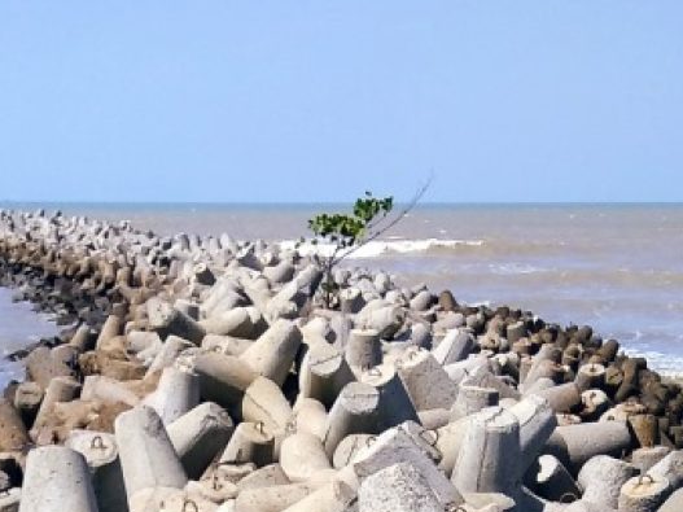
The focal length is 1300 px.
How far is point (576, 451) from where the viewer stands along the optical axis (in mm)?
8307

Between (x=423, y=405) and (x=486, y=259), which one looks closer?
(x=423, y=405)

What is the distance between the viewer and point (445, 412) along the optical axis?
7.80m

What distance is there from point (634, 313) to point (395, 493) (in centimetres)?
1985

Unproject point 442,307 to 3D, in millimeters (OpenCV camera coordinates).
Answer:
(1350, 699, 17558)

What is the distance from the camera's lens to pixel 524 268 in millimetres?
36172

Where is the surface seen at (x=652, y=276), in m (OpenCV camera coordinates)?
(7.56, 0.52, 32.24)

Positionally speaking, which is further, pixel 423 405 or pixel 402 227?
pixel 402 227

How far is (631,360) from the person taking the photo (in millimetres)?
13306

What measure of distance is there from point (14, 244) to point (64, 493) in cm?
2627

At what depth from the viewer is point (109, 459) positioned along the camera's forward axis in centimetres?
608

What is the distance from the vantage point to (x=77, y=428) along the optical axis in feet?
27.4

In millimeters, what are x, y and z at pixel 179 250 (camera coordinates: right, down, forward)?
(-2857, -91, 22803)

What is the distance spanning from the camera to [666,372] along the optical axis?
1585 centimetres

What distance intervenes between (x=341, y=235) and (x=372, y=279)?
8.34 ft

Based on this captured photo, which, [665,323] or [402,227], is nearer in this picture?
[665,323]

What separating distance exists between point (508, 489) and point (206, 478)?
147 centimetres

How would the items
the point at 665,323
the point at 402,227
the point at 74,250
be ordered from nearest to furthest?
the point at 665,323
the point at 74,250
the point at 402,227

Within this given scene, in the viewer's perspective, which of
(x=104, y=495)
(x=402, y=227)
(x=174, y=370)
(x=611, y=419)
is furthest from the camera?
(x=402, y=227)

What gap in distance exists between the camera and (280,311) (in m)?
12.1

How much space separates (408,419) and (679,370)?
9.65 metres

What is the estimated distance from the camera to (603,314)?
918 inches

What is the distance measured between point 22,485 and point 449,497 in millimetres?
2132
